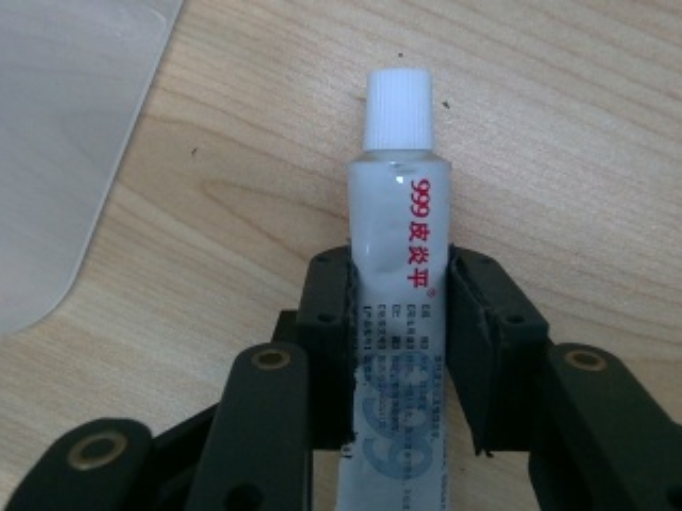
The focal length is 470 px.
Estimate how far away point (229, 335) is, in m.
0.12
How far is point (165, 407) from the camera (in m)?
0.12
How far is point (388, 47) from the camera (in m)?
0.11
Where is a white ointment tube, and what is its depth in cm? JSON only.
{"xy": [401, 203], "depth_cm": 8.2}
